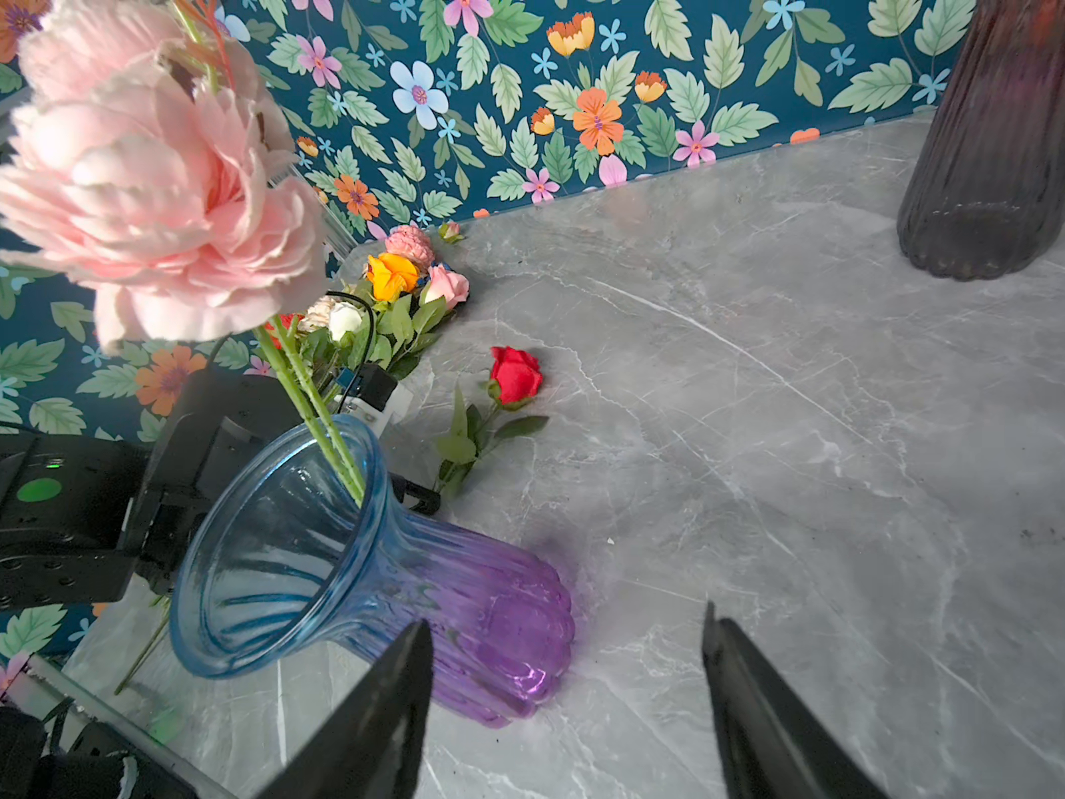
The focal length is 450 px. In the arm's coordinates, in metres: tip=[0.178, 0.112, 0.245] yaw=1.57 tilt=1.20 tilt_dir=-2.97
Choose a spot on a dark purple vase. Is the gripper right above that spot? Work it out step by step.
Dark purple vase: at (1004, 138)
Going straight down, the gripper lands at: (727, 733)
Offset right in the picture ≈ 0.254 m
Offset up in the picture ≈ 0.273 m
Picture right, in the arm's axes = (cos(yaw), sin(yaw)) = (cos(1.57), sin(1.57)) = (0.001, 1.000)
Picture up, in the arm's axes = (-sin(yaw), cos(yaw)) = (-1.000, 0.001)
Move = offset right · picture right + offset up · picture up = 0.254 · (0.001, 1.000) + 0.273 · (-1.000, 0.001) = (-0.273, 0.254) m
Goal = tip + move = (0.178, 0.112) + (-0.273, 0.254) = (-0.095, 0.366) m
Length of the move = √((-0.273)² + 0.254²) = 0.373 m
Lined up (within 0.02 m)? 0.373 ≥ 0.02, so no
